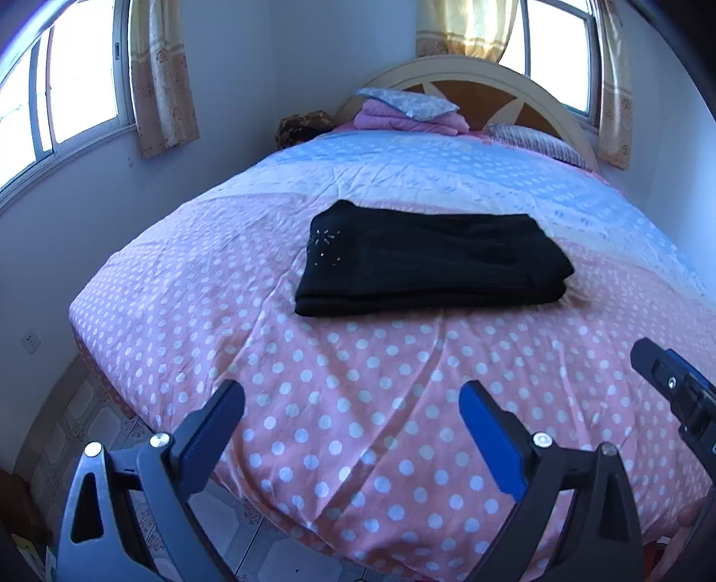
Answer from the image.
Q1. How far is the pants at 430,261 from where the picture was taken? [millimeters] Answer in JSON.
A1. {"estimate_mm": 254}

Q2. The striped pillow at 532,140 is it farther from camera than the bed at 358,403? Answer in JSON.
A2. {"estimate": true}

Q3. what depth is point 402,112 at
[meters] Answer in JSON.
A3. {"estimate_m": 1.117}

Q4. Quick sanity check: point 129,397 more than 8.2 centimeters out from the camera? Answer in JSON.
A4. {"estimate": true}

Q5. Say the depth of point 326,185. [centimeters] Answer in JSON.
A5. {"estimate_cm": 51.9}

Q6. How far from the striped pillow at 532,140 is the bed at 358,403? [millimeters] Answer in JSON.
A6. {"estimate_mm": 1692}

